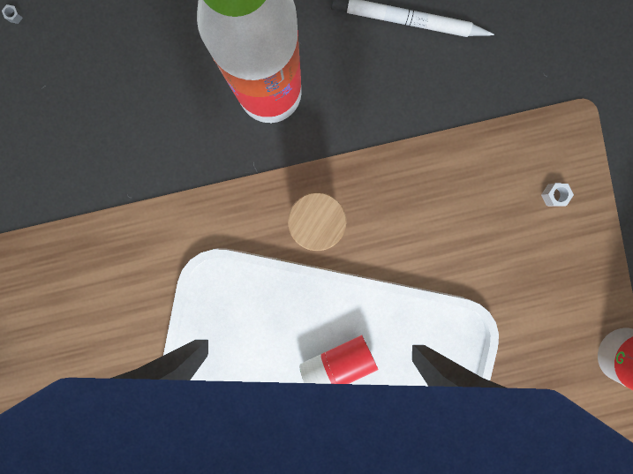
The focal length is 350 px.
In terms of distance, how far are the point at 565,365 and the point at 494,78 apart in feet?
0.736

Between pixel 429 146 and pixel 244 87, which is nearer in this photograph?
pixel 244 87

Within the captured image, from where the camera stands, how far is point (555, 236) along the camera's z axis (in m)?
0.266

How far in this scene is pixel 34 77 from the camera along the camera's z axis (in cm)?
25.5

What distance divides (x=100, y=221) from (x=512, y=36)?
1.089 ft

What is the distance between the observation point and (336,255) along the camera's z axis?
0.263 metres

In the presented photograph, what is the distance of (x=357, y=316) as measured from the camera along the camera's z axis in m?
0.263

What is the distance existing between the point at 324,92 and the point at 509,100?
138 mm

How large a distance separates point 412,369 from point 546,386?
0.105 m

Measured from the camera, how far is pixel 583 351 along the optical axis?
0.270 m

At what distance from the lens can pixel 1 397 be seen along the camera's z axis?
26.4 cm

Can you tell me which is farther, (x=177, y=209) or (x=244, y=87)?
(x=177, y=209)

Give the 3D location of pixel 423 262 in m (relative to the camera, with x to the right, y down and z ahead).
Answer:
(0.080, 0.019, 0.265)

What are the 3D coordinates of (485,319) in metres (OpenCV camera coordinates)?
(0.123, 0.060, 0.257)

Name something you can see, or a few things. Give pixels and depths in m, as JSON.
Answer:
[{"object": "cylinder", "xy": [317, 221], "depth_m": 0.199}, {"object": "battery", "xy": [340, 364], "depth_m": 0.239}, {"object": "tray", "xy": [315, 318], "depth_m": 0.262}, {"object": "nut", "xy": [563, 192], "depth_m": 0.260}, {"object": "bottle", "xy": [255, 52], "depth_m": 0.158}, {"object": "pen", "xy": [407, 17], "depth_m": 0.249}]

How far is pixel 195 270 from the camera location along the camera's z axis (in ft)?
0.849

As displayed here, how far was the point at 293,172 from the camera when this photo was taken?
0.260 m
